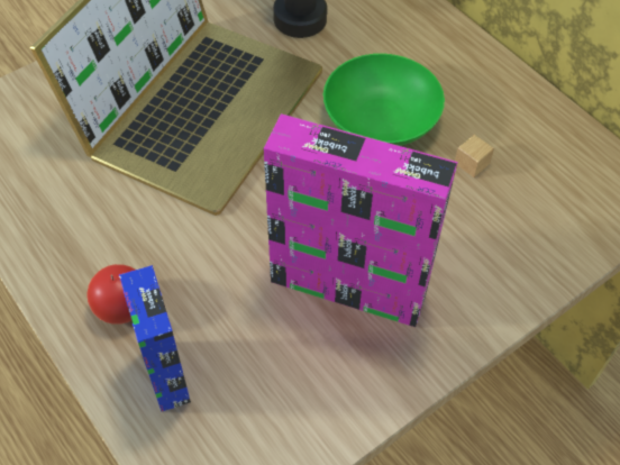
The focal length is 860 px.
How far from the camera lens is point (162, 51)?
1.347 metres

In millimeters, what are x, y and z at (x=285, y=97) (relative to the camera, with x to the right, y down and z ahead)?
(-38, -212, 1339)

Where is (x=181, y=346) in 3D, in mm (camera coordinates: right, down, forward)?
(-166, 147, 1108)

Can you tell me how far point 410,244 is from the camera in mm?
979

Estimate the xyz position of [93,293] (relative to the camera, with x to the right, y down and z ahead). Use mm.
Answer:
(-272, 77, 1080)

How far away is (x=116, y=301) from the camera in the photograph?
3.519 feet

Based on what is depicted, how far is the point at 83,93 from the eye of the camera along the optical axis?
1.218 m

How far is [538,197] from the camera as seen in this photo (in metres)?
1.249

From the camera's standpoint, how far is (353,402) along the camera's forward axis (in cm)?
106.7

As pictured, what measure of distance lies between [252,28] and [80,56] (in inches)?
13.76

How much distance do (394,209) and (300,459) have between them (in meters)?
0.326

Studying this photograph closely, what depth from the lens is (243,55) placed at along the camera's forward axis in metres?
1.388

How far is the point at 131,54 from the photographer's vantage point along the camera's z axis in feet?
4.220

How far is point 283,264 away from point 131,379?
23.9 cm

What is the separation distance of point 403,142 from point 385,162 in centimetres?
33.6

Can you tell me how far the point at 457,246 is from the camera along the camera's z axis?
3.934ft
